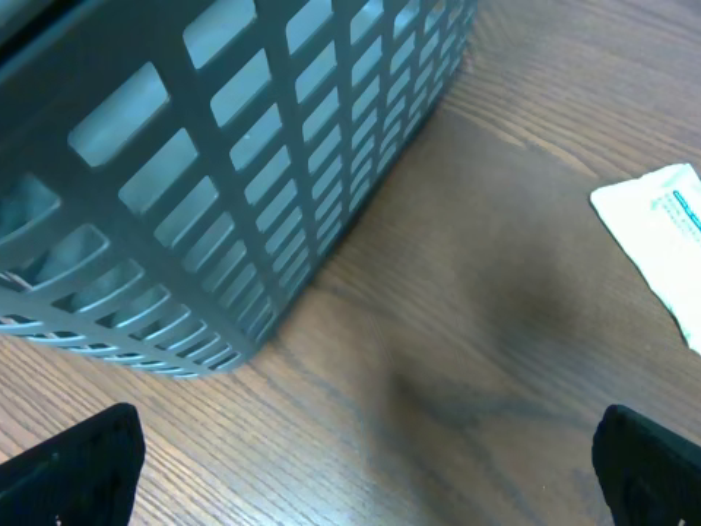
Can you tell me whether pixel 352,447 or pixel 697,459 is closer to the camera?
[1] pixel 352,447
[2] pixel 697,459
2
Estimate depth: pixel 428,427.
[1] 60 centimetres
[2] 29 centimetres
2
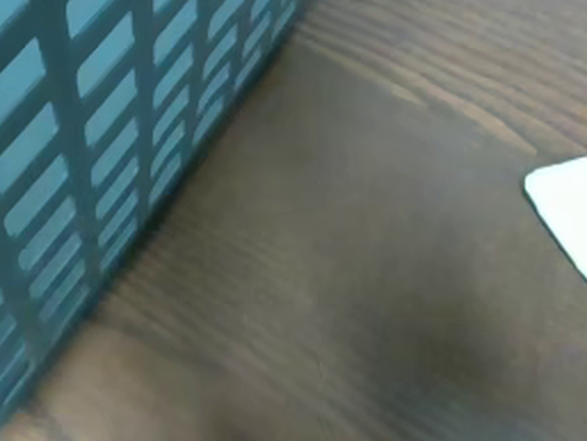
Can you tell me whether pixel 26,149 or pixel 421,378 is closer to the camera?
[1] pixel 26,149
[2] pixel 421,378
1
Estimate depth: pixel 179,10.
[1] 36 centimetres
[2] 15 centimetres
[3] 57 centimetres
[4] 23 centimetres
4
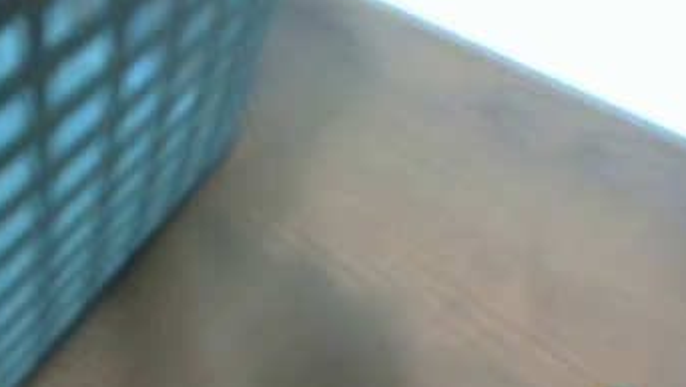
Can you tell me whether pixel 670,145 or pixel 213,247 is closer to the camera?
[1] pixel 213,247
[2] pixel 670,145
1
Estimate depth: pixel 426,181.
[1] 13 centimetres
[2] 101 centimetres
[3] 50 centimetres
[4] 25 centimetres
3
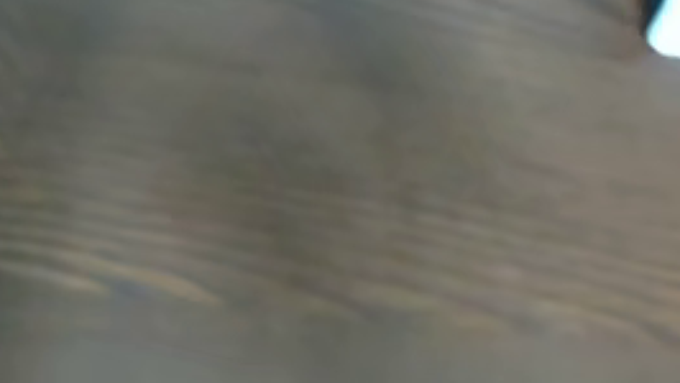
Can you tell me whether pixel 249,368 or pixel 548,62 is closer to the camera?
[1] pixel 249,368
[2] pixel 548,62
1
Estimate depth: pixel 412,116.
[1] 51 centimetres
[2] 34 centimetres
1
